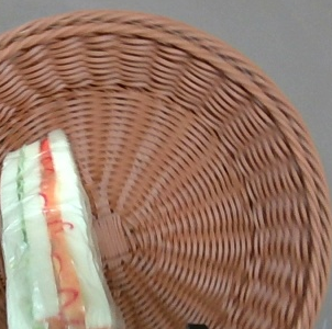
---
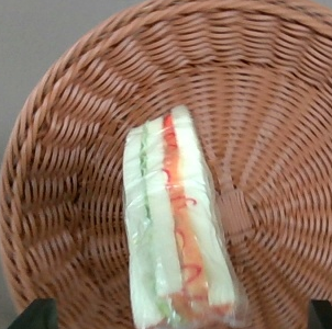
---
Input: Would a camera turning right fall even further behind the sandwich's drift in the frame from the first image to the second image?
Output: no
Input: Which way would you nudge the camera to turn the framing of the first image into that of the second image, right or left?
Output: left
